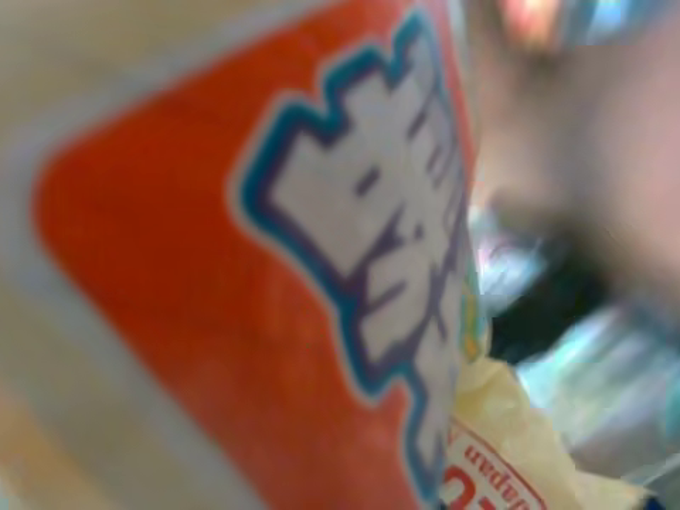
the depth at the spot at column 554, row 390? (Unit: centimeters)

Roughly 48.2 centimeters.

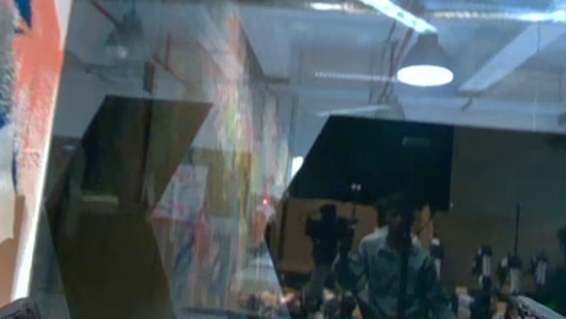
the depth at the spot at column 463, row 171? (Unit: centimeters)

Roughly 81.4 centimeters.

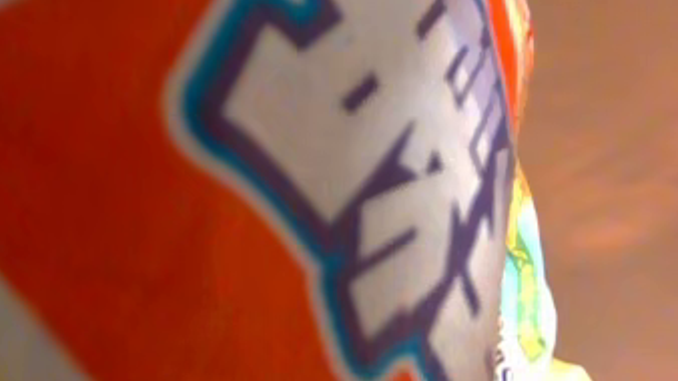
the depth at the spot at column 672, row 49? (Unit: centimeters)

Roughly 42.0 centimeters.

